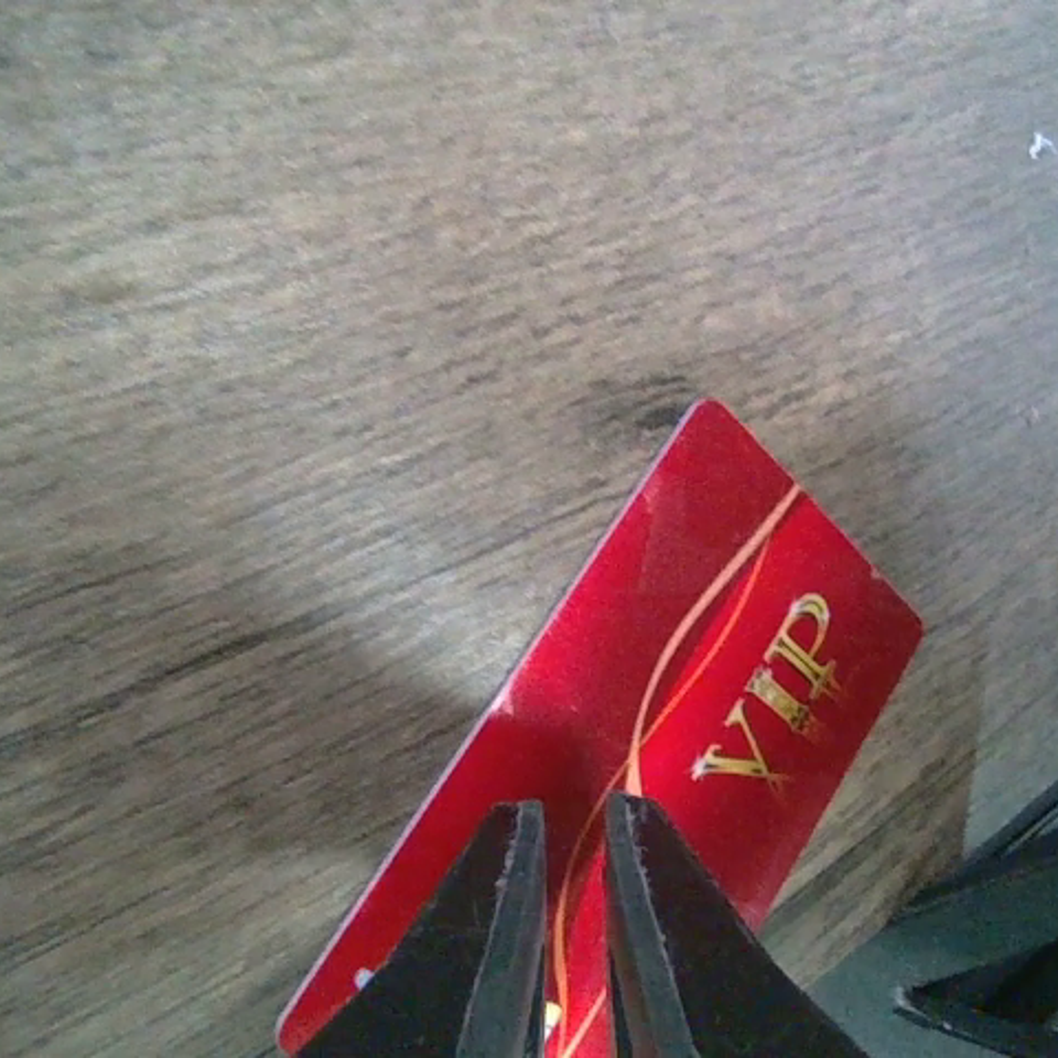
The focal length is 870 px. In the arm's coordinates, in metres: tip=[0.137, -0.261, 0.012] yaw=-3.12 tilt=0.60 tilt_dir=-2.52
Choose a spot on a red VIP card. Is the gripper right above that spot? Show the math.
Red VIP card: at (710, 673)
Going straight down, the gripper lands at: (553, 832)
Error right in the image: about 0.022 m
Error up in the image: about 0.016 m
Image right, in the arm's axes = (cos(yaw), sin(yaw)) = (cos(-3.12), sin(-3.12)) = (-1.000, -0.022)
Image up, in the arm's axes = (-sin(yaw), cos(yaw)) = (0.022, -1.000)
Move = error right * image right + error up * image up = 0.022 * (-1.000, -0.022) + 0.016 * (0.022, -1.000) = (-0.022, -0.016) m
Goal = tip + move = (0.137, -0.261) + (-0.022, -0.016) = (0.115, -0.277) m
Distance to move = sqrt((-0.022)^2 + (-0.016)^2) = 0.027 m
Lined up (within 0.02 m)? 0.027 >= 0.02, so no
